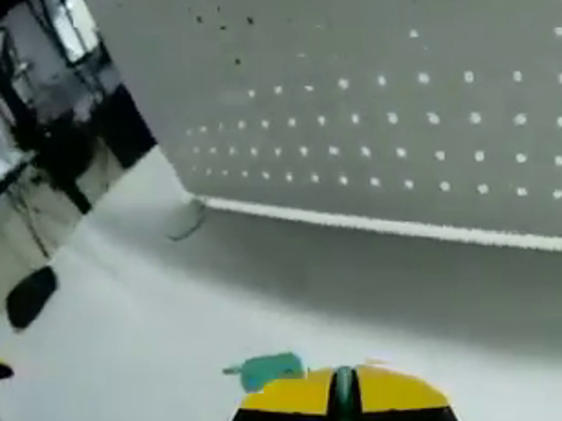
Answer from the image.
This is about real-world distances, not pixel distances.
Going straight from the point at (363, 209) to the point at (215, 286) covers 0.15 metres.
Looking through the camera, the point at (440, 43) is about 0.17 metres away.
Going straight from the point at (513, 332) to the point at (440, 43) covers 0.17 metres.
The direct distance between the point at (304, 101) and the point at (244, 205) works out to 0.18 metres.
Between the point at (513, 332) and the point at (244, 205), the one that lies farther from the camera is the point at (244, 205).
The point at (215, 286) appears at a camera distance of 0.34 metres.
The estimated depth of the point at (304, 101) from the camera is 0.25 metres.
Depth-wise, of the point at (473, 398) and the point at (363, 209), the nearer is the point at (473, 398).
